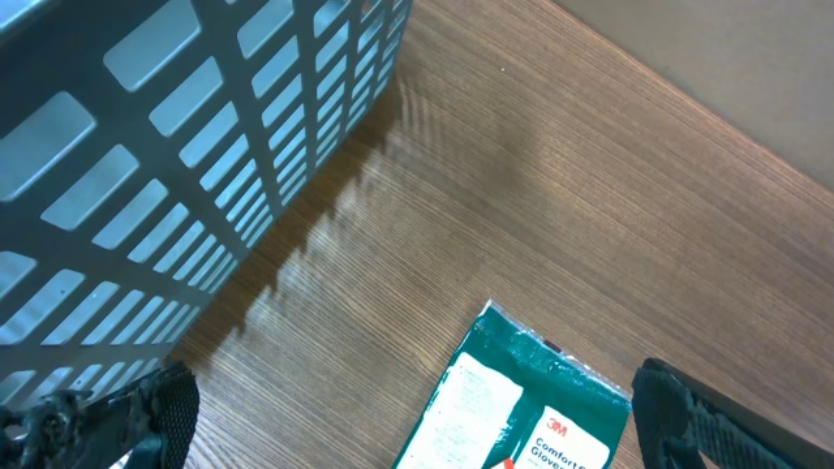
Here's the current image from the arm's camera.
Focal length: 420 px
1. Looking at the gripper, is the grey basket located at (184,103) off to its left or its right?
Pretty sure it's left.
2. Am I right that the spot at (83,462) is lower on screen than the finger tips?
Yes.
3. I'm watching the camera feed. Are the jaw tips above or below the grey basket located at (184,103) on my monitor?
In the frame, the jaw tips are below the grey basket located at (184,103).
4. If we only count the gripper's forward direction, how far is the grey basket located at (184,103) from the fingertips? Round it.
6 centimeters along the approach axis.
